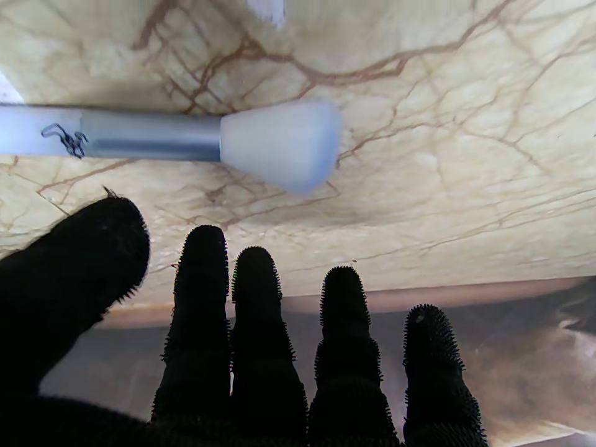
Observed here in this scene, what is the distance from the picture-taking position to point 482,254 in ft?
0.974

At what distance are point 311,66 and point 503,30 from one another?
48 mm

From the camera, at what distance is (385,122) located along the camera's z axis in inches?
4.69

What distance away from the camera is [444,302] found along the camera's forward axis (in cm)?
43.7

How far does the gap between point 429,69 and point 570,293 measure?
1.443 ft

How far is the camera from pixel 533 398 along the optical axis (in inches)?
14.81

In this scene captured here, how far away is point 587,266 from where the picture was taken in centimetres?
35.5

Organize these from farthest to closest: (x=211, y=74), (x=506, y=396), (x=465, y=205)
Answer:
(x=506, y=396)
(x=465, y=205)
(x=211, y=74)

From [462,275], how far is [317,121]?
0.343 metres

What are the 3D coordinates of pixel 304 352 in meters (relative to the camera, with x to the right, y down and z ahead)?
(0.008, 0.174, 0.455)

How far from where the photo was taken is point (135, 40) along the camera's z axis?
0.083 m

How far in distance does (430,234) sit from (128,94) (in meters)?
0.203

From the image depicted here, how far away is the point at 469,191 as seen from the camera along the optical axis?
0.175 meters

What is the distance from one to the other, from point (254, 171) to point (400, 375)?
1.287 ft

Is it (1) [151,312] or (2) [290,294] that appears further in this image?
(1) [151,312]

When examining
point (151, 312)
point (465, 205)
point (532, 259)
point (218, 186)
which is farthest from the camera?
point (151, 312)

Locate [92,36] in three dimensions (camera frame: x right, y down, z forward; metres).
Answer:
(-0.050, -0.045, 0.081)

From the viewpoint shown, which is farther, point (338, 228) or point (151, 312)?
point (151, 312)

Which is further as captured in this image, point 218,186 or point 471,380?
point 471,380

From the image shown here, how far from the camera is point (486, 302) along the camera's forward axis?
426 millimetres

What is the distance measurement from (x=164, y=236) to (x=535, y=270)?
0.370 meters

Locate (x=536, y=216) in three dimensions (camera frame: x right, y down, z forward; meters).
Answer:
(0.143, -0.004, 0.212)

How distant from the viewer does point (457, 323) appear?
1.396ft
